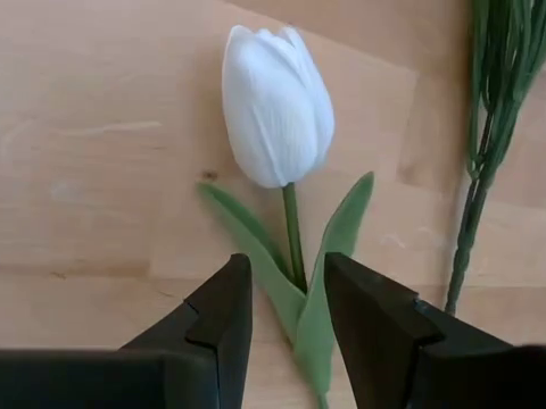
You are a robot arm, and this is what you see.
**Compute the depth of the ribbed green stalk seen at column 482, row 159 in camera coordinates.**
About 18.2 centimeters

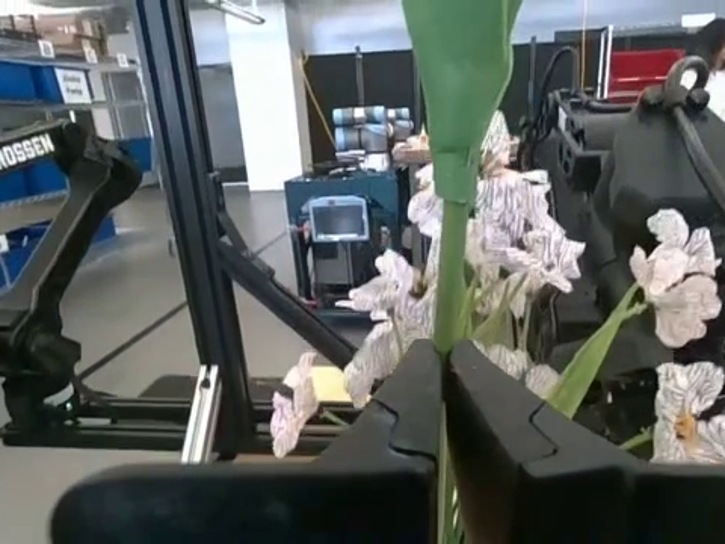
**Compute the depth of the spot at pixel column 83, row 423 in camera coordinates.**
About 57.4 centimeters

